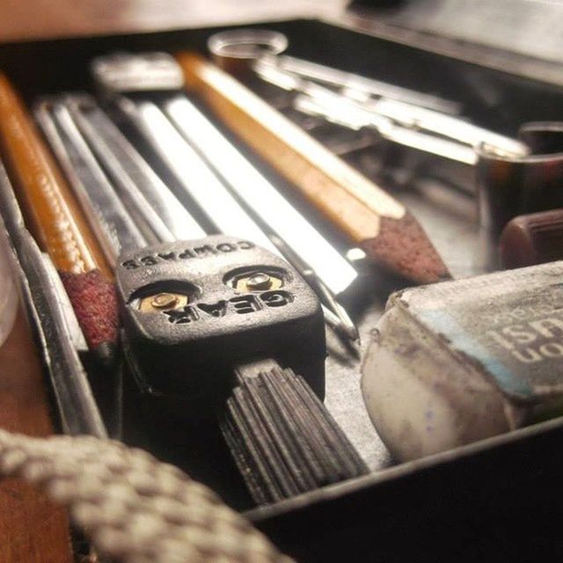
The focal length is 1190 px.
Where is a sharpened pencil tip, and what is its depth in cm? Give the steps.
Pixel: (406, 251)
Edge pixels: (379, 231), (447, 279)
Span in pixels = sqrt((447 - 379)^2 + (279 - 231)^2) = 83 px
Actual span ≈ 1.2 cm
Depth = focal length * actual span / span in pixels = 1190 * 1.2 / 83 = 17.2 cm
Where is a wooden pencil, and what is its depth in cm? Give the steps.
Pixel: (319, 174)
Edge pixels: (177, 55), (446, 277)
Span in pixels = sqrt((446 - 177)^2 + (277 - 55)^2) = 349 px
Actual span ≈ 5.6 cm
Depth = focal length * actual span / span in pixels = 1190 * 5.6 / 349 = 19.1 cm
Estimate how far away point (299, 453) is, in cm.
12.6
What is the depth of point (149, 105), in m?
0.244
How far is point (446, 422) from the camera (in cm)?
12.9
